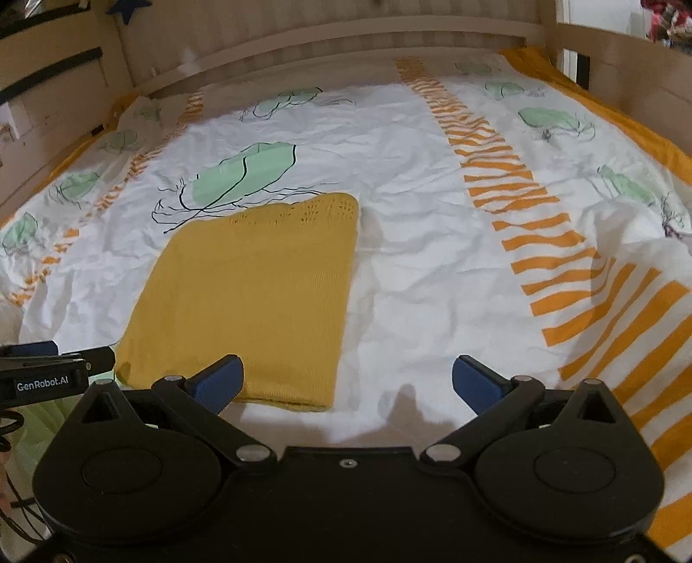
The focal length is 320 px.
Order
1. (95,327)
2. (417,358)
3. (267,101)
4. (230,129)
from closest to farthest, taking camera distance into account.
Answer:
(417,358)
(95,327)
(230,129)
(267,101)

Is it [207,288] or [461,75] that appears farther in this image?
[461,75]

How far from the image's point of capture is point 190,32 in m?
0.925

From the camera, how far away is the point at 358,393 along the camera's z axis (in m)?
0.194

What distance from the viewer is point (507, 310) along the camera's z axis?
0.220m

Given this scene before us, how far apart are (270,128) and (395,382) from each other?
0.691m

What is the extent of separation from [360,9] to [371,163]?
958 mm

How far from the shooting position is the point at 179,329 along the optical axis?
25.7 centimetres

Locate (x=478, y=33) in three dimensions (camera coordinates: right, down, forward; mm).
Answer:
(492, -946, 893)

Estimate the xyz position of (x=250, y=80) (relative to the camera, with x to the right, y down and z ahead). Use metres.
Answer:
(-0.383, -0.772, 1.031)

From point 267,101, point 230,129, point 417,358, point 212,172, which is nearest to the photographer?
point 417,358

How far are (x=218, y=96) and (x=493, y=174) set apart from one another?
110.0cm

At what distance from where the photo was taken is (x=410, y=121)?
1.803 feet

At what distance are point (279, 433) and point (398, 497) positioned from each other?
0.511 feet

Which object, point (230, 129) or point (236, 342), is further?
point (230, 129)

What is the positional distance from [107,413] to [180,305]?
239 mm

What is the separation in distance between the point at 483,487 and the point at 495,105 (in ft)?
2.493

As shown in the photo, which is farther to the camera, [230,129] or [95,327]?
[230,129]

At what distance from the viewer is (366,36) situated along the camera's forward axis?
964mm

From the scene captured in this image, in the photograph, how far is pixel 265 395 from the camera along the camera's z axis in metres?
0.197

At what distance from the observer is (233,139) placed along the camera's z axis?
69.4 centimetres

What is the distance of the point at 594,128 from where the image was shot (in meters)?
0.446

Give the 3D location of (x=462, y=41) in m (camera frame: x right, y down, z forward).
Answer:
(0.434, -0.915, 0.930)
